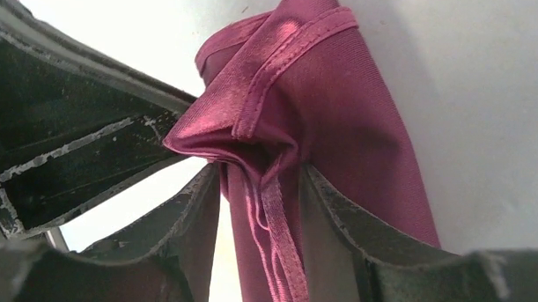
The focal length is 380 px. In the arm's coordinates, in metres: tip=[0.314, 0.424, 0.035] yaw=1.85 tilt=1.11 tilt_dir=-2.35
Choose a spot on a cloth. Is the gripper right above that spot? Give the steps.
Cloth: at (294, 107)
Going straight down, the gripper lands at: (258, 170)
Gap right in the picture ≈ 0.020 m
Gap up in the picture ≈ 0.023 m
Picture right, in the arm's axes = (cos(yaw), sin(yaw)) = (cos(1.85), sin(1.85)) = (-0.276, 0.961)
Picture up, in the arm's axes = (-sin(yaw), cos(yaw)) = (-0.961, -0.276)
Move = gap right × picture right + gap up × picture up = 0.020 × (-0.276, 0.961) + 0.023 × (-0.961, -0.276) = (-0.028, 0.013) m
New position = tip + move = (0.314, 0.424) + (-0.028, 0.013) = (0.286, 0.437) m
Length of the move = √((-0.028)² + 0.013²) = 0.031 m
Lined up (within 0.02 m)? 0.031 ≥ 0.02, so no
